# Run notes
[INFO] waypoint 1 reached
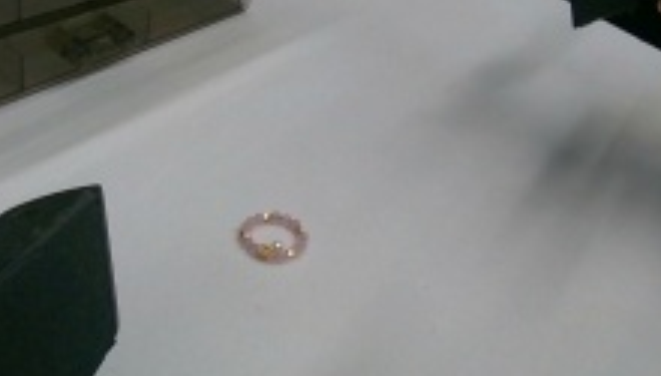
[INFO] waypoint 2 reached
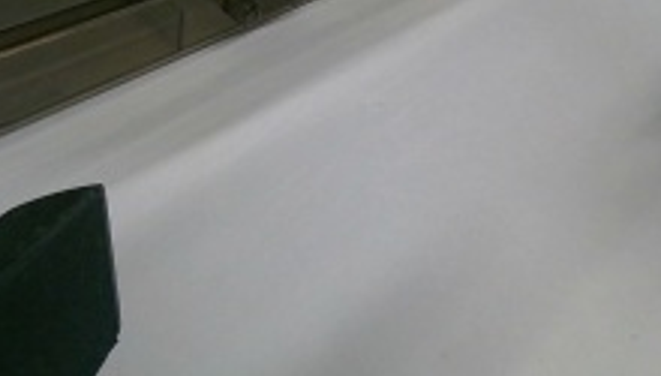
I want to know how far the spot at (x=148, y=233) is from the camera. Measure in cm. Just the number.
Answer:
20.9
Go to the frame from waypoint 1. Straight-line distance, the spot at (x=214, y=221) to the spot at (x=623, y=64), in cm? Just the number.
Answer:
38.2
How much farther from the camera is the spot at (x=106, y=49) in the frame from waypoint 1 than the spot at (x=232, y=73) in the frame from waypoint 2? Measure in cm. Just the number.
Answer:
6.2
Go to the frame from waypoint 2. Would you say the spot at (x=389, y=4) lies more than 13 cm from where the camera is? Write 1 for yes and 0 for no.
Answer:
1
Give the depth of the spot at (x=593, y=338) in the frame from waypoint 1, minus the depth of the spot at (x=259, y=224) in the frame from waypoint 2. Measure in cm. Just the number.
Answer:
6.8
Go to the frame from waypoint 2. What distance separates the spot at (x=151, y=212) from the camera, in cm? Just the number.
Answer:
21.4
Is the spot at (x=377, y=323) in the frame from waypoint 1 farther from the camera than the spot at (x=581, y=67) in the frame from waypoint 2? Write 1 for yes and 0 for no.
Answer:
0
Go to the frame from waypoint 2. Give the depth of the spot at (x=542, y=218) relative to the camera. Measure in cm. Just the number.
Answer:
24.9
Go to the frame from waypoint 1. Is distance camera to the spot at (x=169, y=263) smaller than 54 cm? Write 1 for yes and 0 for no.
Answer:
1
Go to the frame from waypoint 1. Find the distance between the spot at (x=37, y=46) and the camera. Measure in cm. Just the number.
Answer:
28.3
